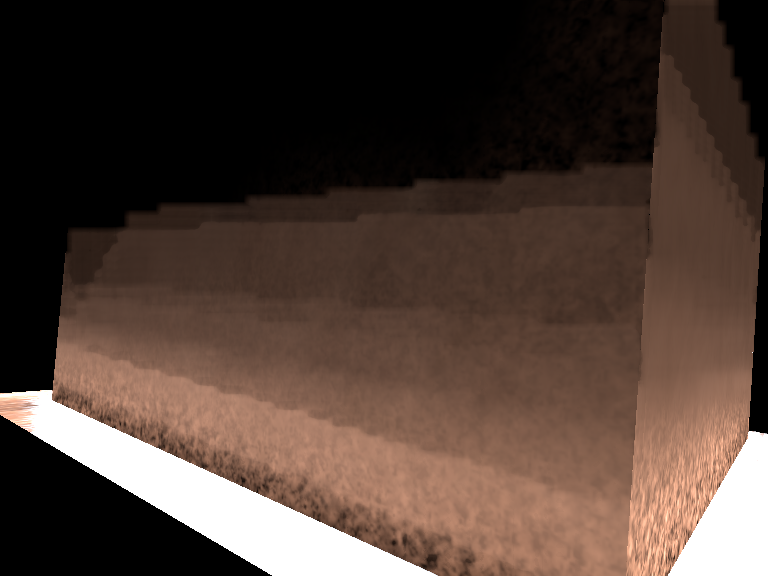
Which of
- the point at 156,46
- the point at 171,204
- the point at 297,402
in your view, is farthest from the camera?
the point at 156,46

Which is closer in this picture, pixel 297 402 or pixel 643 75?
pixel 643 75

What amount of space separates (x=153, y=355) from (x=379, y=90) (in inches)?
77.39

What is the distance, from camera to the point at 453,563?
1.752 m

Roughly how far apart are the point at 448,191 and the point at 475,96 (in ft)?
1.090

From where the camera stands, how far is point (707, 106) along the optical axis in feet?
6.948

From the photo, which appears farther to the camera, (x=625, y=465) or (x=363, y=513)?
(x=363, y=513)

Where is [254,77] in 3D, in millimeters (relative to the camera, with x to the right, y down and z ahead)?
(-635, -1032, 2612)

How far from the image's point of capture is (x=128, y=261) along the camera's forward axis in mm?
3283

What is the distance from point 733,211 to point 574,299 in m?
2.005

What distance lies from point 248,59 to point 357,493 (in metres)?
2.100

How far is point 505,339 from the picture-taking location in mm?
1693

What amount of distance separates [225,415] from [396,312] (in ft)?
3.727

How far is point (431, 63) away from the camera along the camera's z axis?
1949 millimetres

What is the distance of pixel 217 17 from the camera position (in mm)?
2853

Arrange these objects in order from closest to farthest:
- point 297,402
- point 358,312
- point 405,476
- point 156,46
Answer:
point 405,476, point 358,312, point 297,402, point 156,46

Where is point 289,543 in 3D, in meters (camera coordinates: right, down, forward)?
(-0.343, 0.927, 1.933)

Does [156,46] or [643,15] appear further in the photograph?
[156,46]

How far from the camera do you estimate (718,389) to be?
9.158 feet

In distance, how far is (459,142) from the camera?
185.1cm

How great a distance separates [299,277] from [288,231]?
0.225 metres

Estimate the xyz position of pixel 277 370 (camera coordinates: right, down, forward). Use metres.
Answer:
(-0.471, 0.365, 2.358)

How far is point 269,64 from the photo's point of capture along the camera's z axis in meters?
2.545
